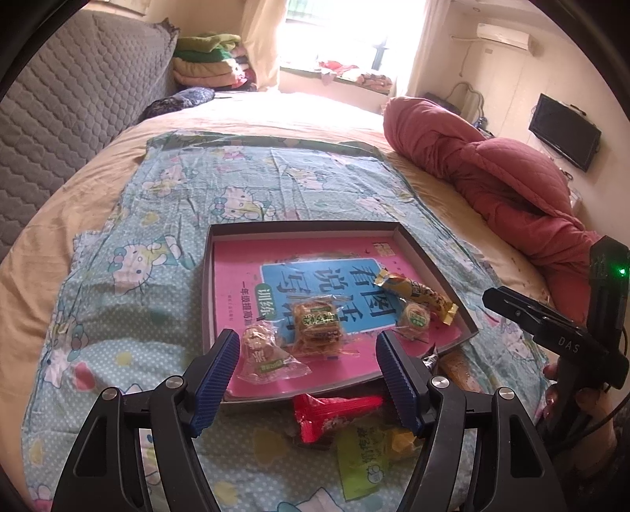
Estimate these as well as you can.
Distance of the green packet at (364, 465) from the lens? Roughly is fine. Roughly 0.16 m
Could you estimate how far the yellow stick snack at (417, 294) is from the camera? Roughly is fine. Roughly 0.28 m
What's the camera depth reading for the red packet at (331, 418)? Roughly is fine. Roughly 0.16 m
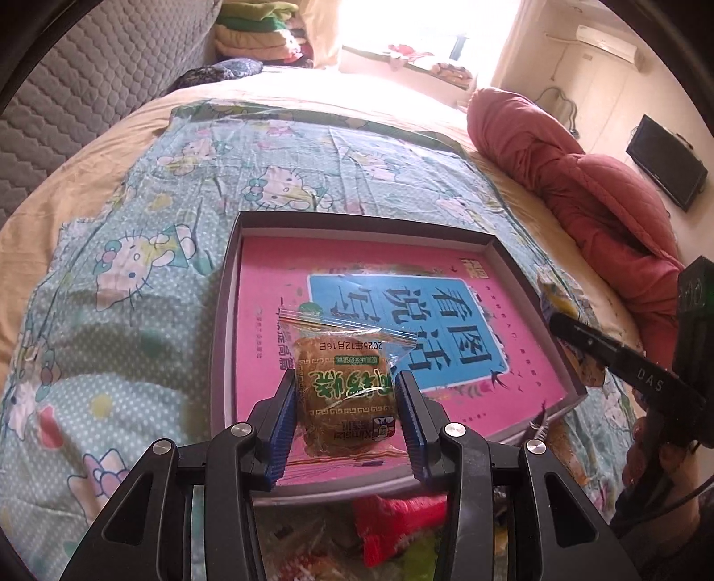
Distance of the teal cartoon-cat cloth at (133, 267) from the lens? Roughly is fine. Roughly 0.18 m
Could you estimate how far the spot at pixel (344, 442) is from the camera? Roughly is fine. Roughly 0.10 m
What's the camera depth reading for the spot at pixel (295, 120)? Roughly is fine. Roughly 0.46 m
